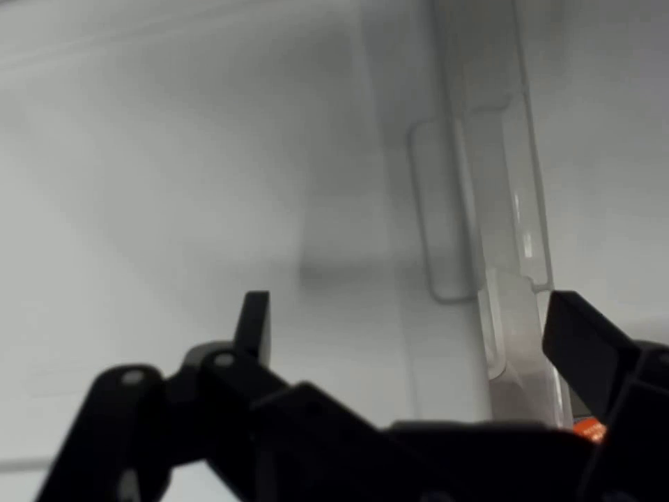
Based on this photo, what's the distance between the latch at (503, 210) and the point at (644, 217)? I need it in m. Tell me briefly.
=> Estimated: 0.07m.
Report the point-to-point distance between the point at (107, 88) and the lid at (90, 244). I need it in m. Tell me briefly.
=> About 0.06m.
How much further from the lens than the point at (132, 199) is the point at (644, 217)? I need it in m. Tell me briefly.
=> About 0.10m further away.
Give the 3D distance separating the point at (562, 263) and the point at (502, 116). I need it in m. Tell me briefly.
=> approx 0.09m
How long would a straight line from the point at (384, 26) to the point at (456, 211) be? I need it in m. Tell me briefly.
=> Straight line: 0.06m.
